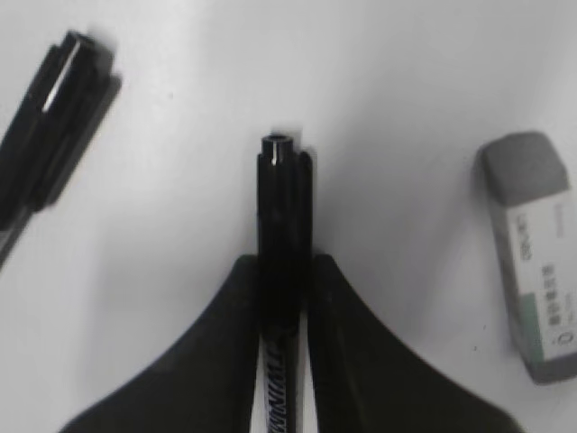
In this photo, of point (229, 397) and point (138, 219), the more distant one is point (138, 219).
Depth comparison of point (195, 66) and point (357, 288): the farther is point (357, 288).
The segment joining point (195, 66) and point (77, 109) has a length of 25 millimeters.
Looking through the camera, point (151, 290) is about 115 millimeters away.
